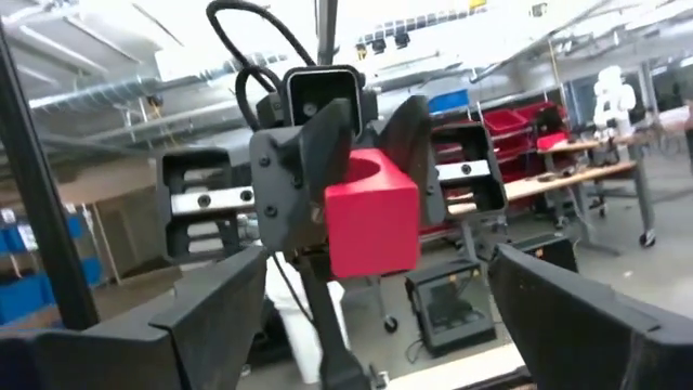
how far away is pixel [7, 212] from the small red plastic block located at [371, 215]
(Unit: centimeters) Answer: 394.2 centimeters
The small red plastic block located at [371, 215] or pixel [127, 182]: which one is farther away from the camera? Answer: Pixel [127, 182]
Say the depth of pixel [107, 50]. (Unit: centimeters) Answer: 360.7 centimeters
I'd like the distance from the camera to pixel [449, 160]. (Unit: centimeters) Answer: 22.0 centimeters
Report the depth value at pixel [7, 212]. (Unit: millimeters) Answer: 2857 millimeters
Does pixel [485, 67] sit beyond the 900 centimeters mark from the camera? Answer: No
